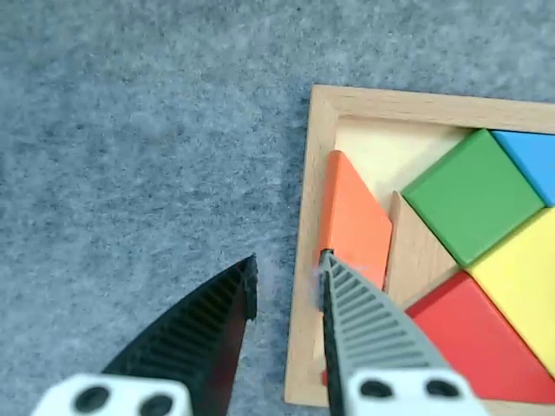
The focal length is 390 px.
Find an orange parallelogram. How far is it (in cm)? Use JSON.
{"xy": [350, 216], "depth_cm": 13.1}
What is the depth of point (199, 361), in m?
0.086
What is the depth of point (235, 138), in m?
0.144
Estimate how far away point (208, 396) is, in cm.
8.2
